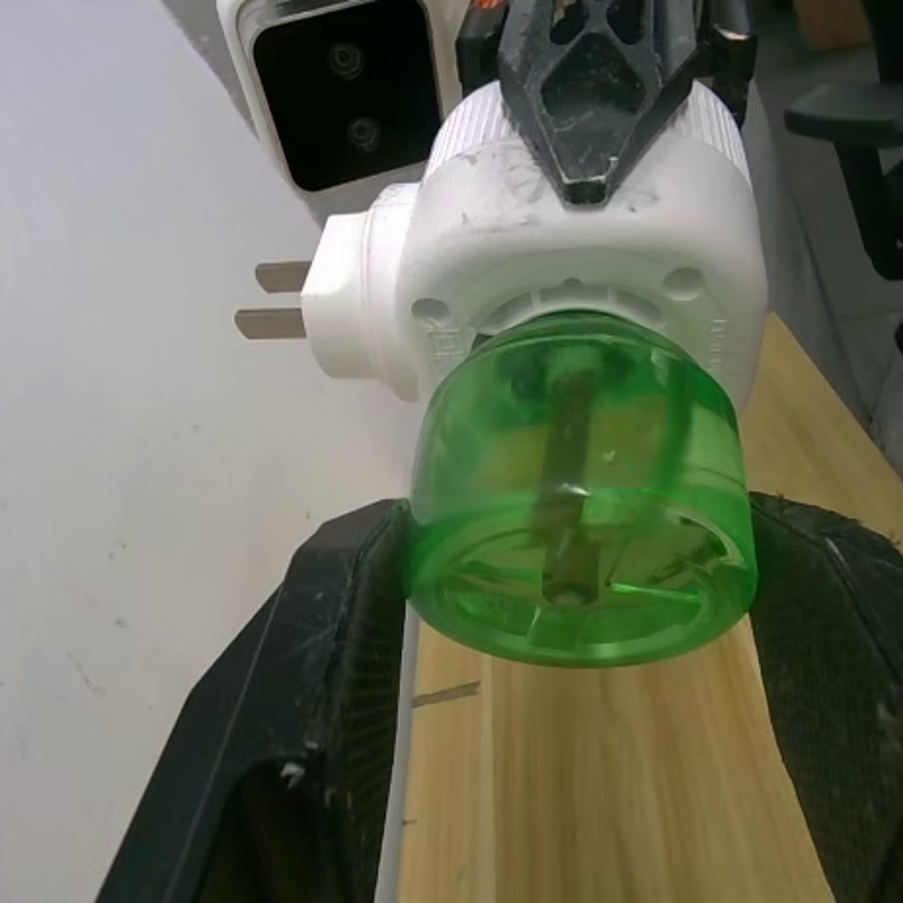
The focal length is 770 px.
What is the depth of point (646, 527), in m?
0.082
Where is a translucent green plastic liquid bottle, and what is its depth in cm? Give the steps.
Position in the image: (582, 539)
Edges: (412, 490), (745, 490)
Size in the image = 745 - 412 = 333 px
True size: about 3.9 cm
Distance from the camera = focal length * true size / size in the image = 770 * 3.9 / 333 = 9.0 cm
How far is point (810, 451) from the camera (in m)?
0.425
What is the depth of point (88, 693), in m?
0.265
